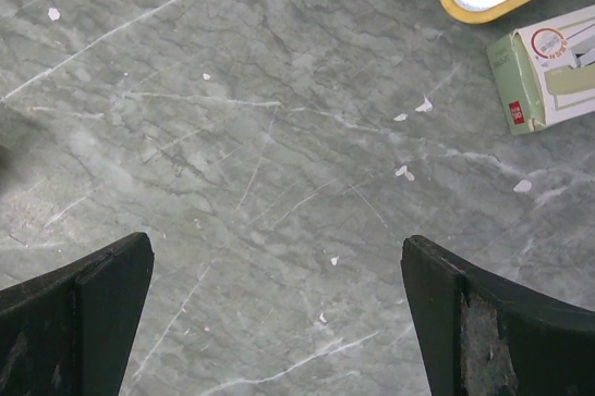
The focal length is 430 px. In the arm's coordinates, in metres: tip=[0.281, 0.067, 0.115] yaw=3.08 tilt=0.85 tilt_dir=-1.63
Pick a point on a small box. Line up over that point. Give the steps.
Small box: at (563, 67)
Spot straight below the gripper: (287, 213)
Error right in the image ≈ 0.141 m
Error up in the image ≈ 0.078 m
Image right, in the arm's axes = (cos(yaw), sin(yaw)) = (cos(3.08), sin(3.08)) = (-0.998, 0.062)
Image up, in the arm's axes = (-sin(yaw), cos(yaw)) = (-0.062, -0.998)
Move = error right · image right + error up · image up = 0.141 · (-0.998, 0.062) + 0.078 · (-0.062, -0.998) = (-0.146, -0.069) m
Goal = tip + move = (0.281, 0.067) + (-0.146, -0.069) = (0.135, -0.002) m
Distance to move = √((-0.146)² + (-0.069)²) = 0.161 m
Lined up before the move (within 0.02 m)? 0.161 ≥ 0.02, so no
